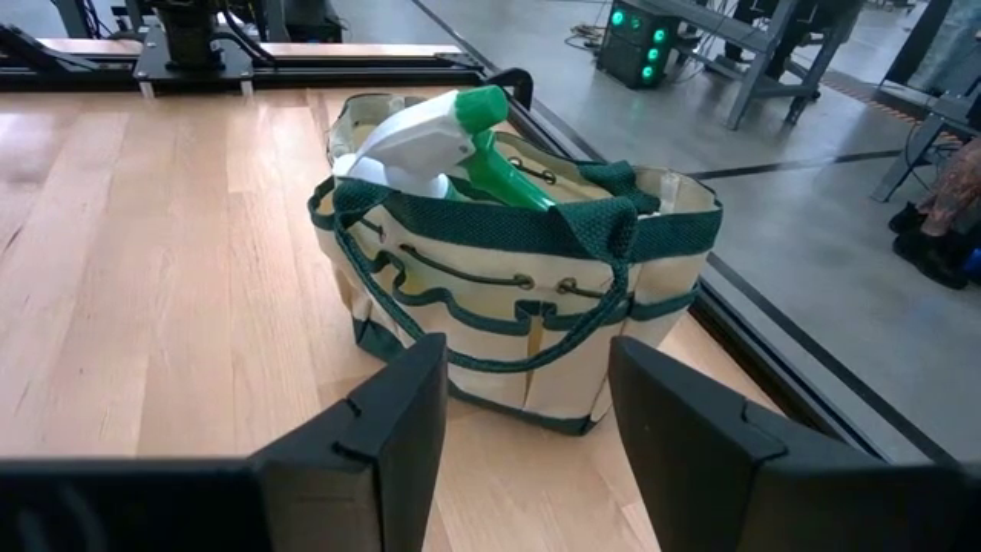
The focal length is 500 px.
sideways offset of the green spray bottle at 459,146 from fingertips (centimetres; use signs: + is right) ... -2.5
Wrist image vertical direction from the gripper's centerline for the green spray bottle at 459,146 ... up
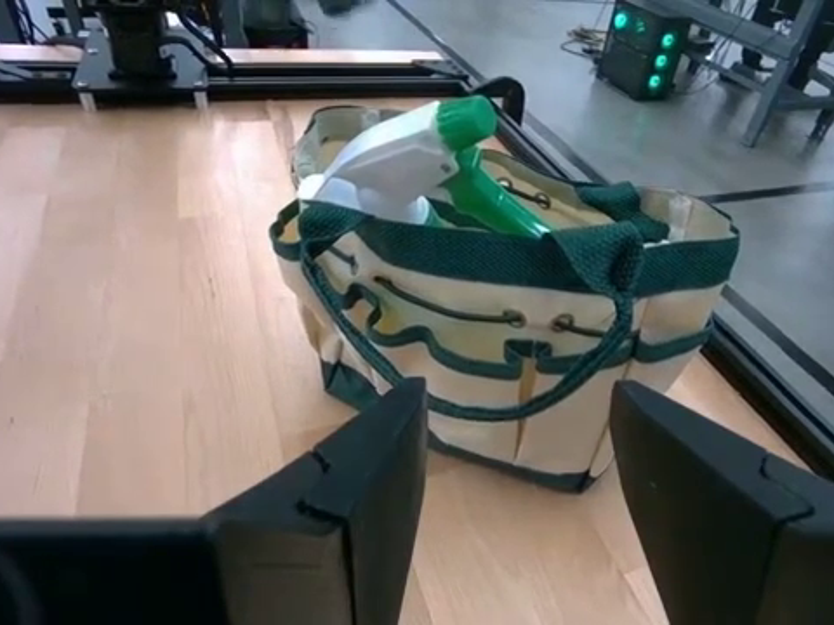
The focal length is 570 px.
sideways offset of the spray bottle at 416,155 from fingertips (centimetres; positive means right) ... -3.3
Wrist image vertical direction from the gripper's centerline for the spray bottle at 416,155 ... up
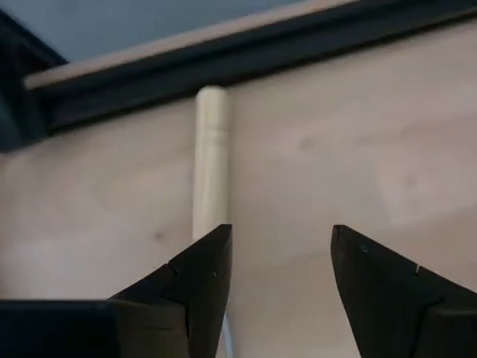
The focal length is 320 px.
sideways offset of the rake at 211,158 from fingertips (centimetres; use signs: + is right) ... -3.1
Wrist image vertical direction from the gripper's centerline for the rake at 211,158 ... up
